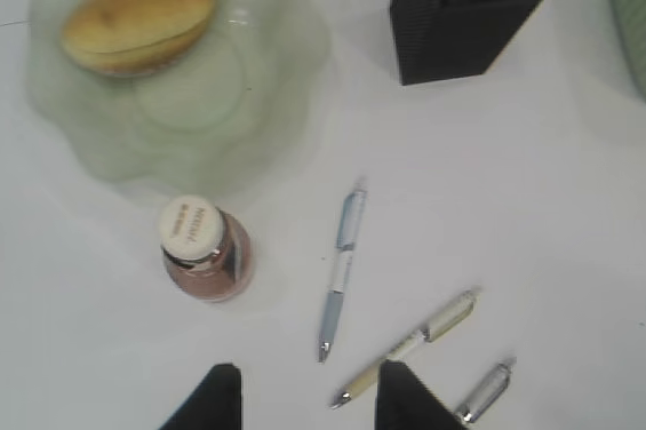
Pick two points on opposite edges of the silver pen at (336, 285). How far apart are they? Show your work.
Actual size ~ 14.7 cm
Opposite edges: (320, 361), (359, 179)
Size in the image = sqrt((359 - 320)**2 + (361 - 179)**2) = 186 px
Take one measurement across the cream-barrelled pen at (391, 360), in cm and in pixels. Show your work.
Actual size ~ 14.0 cm
Opposite edges: (331, 406), (475, 296)
Size in the image = sqrt((475 - 331)**2 + (406 - 296)**2) = 181 px
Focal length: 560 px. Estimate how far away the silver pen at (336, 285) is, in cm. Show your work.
Depth = focal length * actual size / size in the image = 560 * 14.7 / 186 = 44.3 cm
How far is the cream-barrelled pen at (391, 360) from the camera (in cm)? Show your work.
Depth = focal length * actual size / size in the image = 560 * 14.0 / 181 = 43.3 cm
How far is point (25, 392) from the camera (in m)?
0.418
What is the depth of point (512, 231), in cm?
45.0
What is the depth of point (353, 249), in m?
0.441
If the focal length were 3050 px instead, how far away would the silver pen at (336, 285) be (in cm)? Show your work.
Depth = focal length * actual size / size in the image = 3050 * 14.7 / 186 = 241.0 cm
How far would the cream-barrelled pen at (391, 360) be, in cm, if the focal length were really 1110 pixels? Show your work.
Depth = focal length * actual size / size in the image = 1110 * 14.0 / 181 = 85.9 cm
